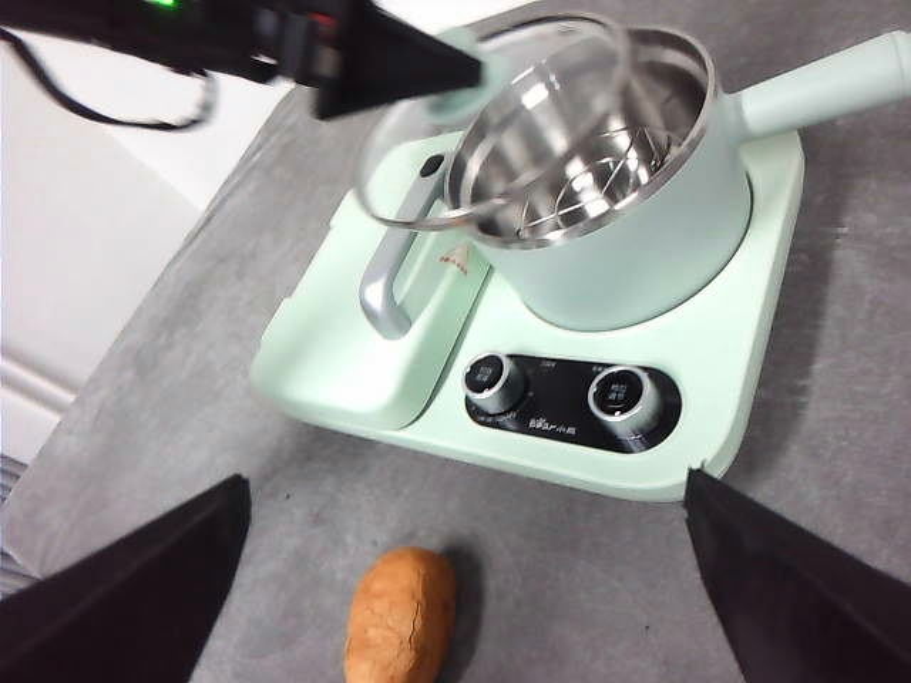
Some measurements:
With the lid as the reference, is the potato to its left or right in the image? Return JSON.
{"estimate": "left"}
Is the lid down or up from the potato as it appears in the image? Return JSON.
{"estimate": "up"}
